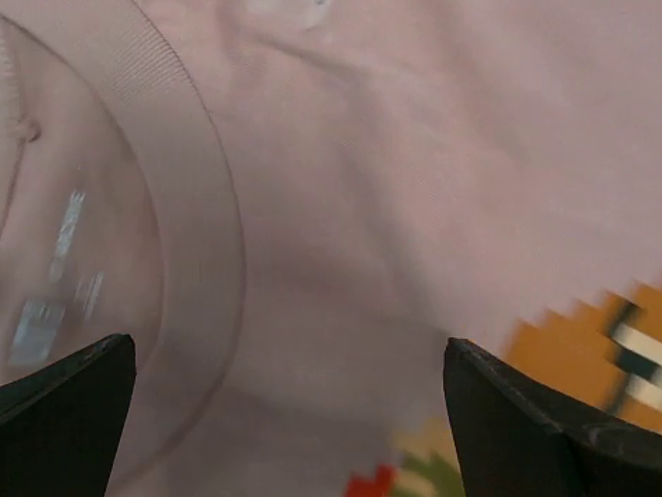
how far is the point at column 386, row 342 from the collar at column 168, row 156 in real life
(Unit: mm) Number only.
84
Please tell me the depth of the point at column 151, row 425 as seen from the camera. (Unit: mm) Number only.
166
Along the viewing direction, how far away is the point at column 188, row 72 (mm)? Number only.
149
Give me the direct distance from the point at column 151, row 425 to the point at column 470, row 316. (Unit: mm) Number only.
104
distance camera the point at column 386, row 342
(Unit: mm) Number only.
170
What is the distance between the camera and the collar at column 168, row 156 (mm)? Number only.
153
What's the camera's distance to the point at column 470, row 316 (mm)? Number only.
172
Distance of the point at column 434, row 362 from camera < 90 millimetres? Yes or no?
no
